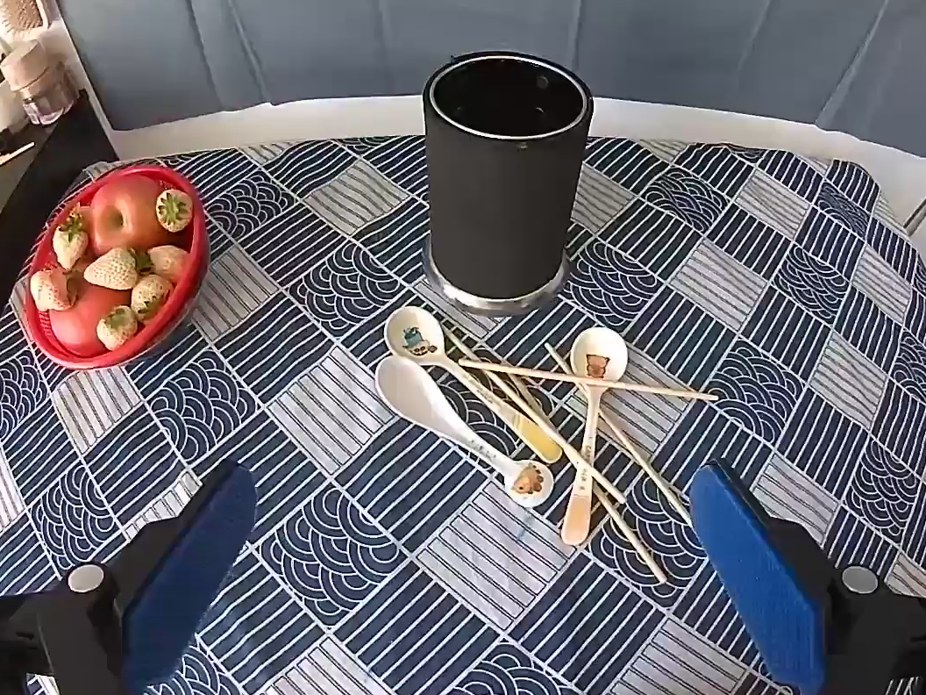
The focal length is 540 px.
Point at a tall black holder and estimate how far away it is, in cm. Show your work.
Position in the image: (508, 120)
Edge pixels: (429, 183), (577, 183)
Span in the image = 577 - 429 = 148 px
True span ≈ 9.5 cm
Distance from the camera = focal length * true span / span in the image = 540 * 9.5 / 148 = 34.7 cm
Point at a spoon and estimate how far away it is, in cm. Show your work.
Position in the image: (406, 385)
Edge pixels: (378, 365), (546, 499)
Span in the image = sqrt((546 - 378)^2 + (499 - 365)^2) = 215 px
True span ≈ 14.2 cm
Distance from the camera = focal length * true span / span in the image = 540 * 14.2 / 215 = 35.7 cm
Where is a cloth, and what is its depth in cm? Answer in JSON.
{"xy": [406, 647], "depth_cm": 27.8}
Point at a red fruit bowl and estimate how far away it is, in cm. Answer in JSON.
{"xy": [35, 322], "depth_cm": 32.6}
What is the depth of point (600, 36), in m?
0.495
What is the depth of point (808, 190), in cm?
49.8
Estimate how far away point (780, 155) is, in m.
0.527
